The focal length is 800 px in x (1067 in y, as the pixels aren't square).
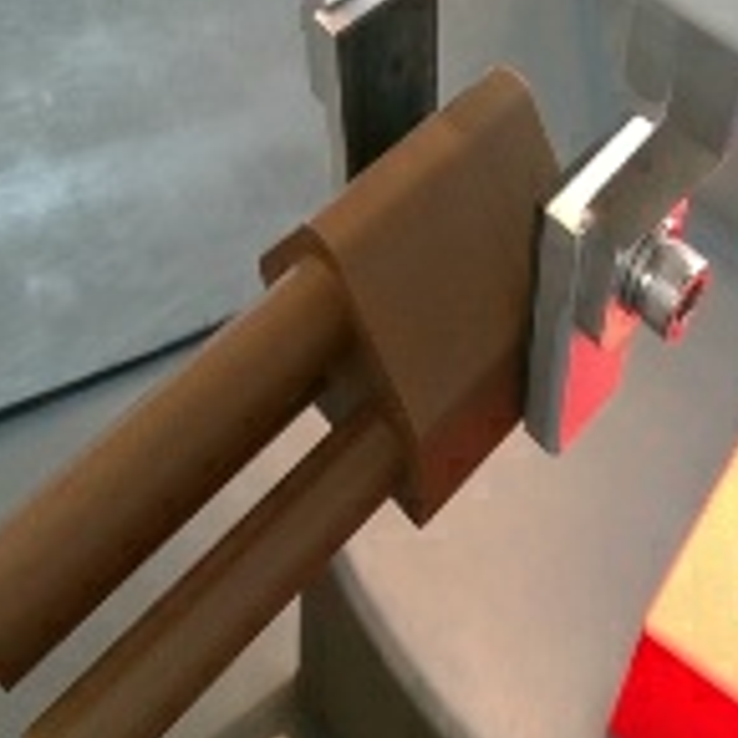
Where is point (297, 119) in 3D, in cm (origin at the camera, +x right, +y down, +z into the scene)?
(-4.0, -10.7, 47.3)

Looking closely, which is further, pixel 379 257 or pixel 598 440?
pixel 598 440

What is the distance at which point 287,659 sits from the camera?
30.5cm

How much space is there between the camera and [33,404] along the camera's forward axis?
38.3 cm

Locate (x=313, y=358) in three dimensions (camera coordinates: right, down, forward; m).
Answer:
(-0.008, -0.001, 0.118)

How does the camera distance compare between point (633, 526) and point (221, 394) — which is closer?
point (221, 394)

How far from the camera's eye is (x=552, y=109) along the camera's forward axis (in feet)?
1.921

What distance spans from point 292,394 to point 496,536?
25.5cm

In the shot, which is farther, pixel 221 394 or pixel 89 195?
pixel 89 195

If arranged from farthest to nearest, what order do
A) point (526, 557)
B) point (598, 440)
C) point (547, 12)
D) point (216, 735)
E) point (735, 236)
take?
point (547, 12), point (735, 236), point (598, 440), point (526, 557), point (216, 735)

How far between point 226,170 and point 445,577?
21.2cm

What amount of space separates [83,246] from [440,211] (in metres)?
0.316

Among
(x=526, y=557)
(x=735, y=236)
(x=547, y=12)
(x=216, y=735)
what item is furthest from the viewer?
(x=547, y=12)

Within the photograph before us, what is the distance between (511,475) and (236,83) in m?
0.224

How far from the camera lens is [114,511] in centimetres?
10.7

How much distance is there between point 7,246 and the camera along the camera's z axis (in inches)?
15.09

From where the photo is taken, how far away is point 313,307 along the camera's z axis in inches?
4.65

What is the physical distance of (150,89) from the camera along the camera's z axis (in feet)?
1.417

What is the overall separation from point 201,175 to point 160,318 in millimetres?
65

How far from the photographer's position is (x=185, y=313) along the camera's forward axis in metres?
0.420

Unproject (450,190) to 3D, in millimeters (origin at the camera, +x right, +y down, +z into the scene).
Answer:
(13, -20, 123)

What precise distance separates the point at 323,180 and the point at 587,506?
0.693 ft

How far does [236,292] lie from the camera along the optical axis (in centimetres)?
43.5
